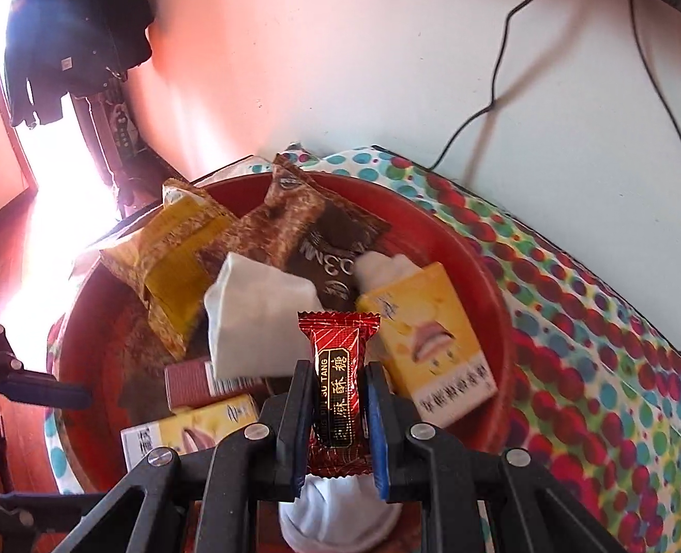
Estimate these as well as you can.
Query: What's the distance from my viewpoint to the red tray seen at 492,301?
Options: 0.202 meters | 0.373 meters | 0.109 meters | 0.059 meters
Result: 0.202 meters
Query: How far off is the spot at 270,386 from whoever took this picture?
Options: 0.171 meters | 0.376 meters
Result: 0.171 meters
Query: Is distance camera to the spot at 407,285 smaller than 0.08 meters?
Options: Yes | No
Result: No
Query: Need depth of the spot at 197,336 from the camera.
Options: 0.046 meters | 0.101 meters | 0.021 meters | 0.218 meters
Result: 0.218 meters
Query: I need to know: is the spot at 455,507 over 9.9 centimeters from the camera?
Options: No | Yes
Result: No
